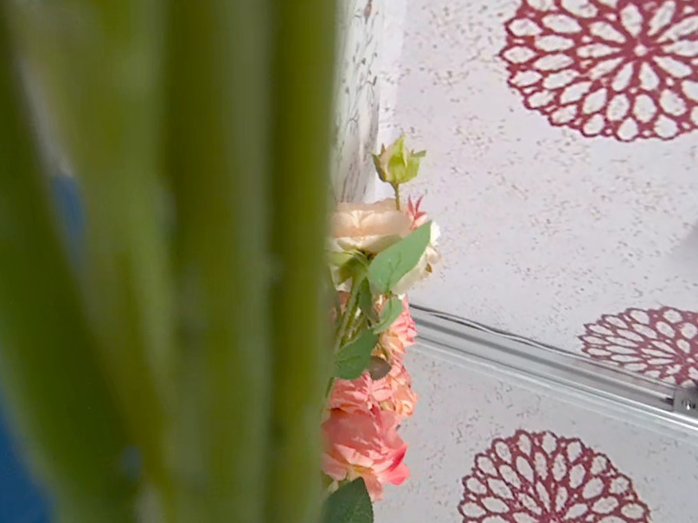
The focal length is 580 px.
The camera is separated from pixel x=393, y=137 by 0.566 metres.
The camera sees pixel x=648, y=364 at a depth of 0.767 metres.
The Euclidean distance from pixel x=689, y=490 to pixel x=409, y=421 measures 0.310 metres.
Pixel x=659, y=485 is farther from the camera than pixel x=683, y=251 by 0.171 metres.
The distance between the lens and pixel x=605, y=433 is 0.784 metres.
